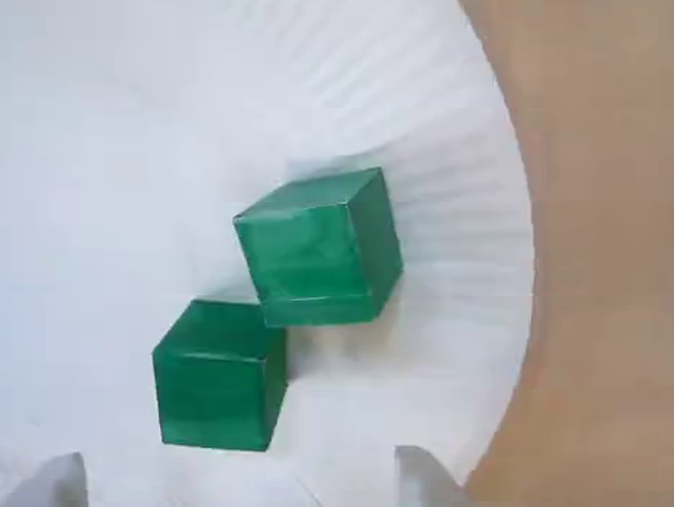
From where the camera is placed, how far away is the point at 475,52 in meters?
0.099

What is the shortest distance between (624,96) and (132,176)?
10.2 centimetres

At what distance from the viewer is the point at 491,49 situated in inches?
4.01

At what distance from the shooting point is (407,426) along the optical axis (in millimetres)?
124

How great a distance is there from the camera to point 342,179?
0.330ft

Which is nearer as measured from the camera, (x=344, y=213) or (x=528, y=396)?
(x=344, y=213)

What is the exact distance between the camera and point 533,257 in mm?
108

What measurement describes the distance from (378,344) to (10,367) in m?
0.101

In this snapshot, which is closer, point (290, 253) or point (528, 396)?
point (290, 253)

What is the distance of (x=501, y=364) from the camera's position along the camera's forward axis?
0.116m

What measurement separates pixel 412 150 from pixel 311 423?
72mm

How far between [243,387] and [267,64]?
0.218 feet

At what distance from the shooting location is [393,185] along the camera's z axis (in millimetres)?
107

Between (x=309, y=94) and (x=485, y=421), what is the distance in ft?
0.274

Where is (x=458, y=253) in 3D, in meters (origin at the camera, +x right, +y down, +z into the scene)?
(0.025, 0.000, 0.109)

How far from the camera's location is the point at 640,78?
0.103 metres

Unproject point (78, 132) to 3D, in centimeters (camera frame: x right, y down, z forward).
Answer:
(-5.9, -2.8, 11.0)

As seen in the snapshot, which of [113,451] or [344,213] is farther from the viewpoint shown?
[113,451]

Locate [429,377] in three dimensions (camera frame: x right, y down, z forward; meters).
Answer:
(0.021, 0.029, 0.120)

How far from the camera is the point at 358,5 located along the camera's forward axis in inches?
3.86

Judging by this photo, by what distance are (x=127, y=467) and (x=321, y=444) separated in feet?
0.190
